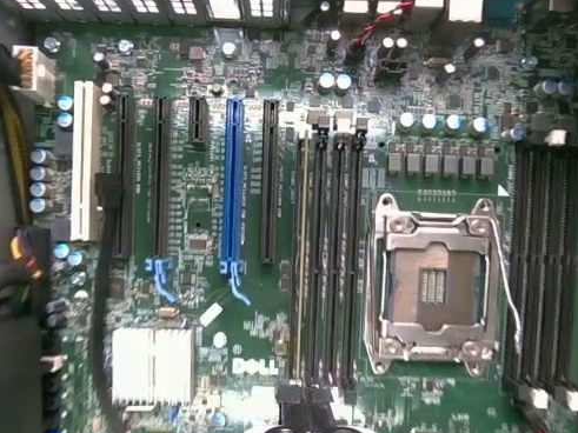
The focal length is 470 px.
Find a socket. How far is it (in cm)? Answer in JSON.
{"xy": [430, 281], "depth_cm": 26.5}
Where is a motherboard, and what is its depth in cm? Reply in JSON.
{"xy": [199, 79], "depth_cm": 26.2}
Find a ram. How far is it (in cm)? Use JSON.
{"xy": [306, 267], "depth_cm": 26.4}
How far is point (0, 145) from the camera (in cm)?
24.5
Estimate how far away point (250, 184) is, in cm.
26.5
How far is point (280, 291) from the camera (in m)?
0.266
